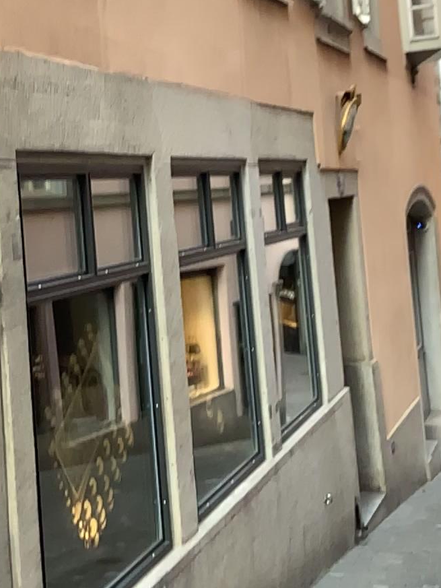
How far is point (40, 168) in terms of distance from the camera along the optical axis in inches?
148

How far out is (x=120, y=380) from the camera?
4473 mm

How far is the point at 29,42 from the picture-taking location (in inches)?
141

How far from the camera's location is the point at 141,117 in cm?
452

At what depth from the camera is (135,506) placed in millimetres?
4570

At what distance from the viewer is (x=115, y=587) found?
13.8ft

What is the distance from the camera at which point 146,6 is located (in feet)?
15.1

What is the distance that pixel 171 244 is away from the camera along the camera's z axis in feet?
15.9

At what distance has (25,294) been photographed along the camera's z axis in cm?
374
